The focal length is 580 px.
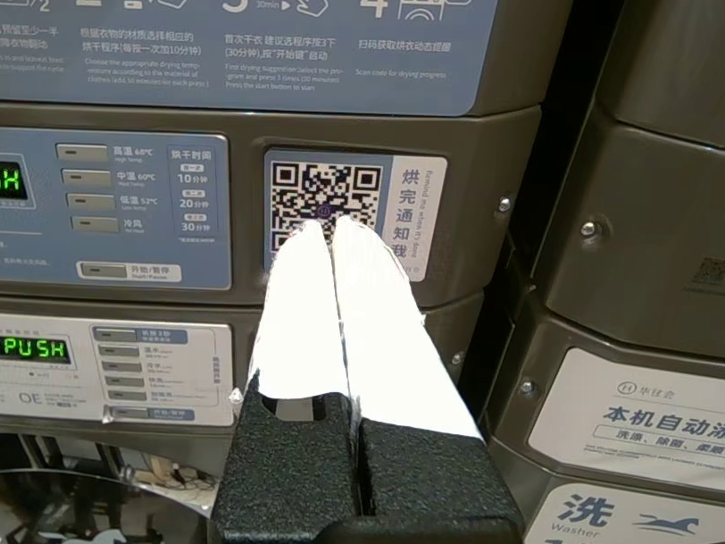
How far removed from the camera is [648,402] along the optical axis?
414mm

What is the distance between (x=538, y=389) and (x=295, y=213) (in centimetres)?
22.4

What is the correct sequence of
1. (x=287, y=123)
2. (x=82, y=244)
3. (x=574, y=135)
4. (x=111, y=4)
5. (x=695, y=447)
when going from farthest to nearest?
(x=695, y=447) > (x=574, y=135) > (x=82, y=244) > (x=287, y=123) > (x=111, y=4)

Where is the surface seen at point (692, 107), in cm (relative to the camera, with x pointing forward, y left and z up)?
(30.7, -15.9, 8.1)

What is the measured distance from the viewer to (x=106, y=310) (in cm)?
36.5

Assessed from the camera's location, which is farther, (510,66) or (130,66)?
(510,66)

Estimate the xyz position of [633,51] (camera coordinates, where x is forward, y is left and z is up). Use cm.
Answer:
(31.3, -13.5, 11.2)

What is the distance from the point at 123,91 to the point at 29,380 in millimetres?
243

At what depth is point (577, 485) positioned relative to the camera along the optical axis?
1.545 ft

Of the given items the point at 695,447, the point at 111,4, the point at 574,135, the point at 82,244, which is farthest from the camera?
the point at 695,447

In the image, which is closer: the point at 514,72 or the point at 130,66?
the point at 130,66

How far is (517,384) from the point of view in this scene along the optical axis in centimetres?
44.8

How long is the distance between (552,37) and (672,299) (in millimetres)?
168

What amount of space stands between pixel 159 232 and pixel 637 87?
0.881 feet

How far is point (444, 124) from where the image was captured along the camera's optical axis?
0.314 metres

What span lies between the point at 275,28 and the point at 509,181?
0.557 feet

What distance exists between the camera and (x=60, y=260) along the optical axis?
0.336 meters

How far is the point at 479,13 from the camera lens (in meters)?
0.281

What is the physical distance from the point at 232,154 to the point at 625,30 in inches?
8.36

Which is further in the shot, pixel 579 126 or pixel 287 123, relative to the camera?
pixel 579 126

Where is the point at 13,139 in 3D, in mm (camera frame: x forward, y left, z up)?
(287, 186, 71)

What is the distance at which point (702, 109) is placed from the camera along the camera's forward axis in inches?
12.03

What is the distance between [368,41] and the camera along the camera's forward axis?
11.05 inches
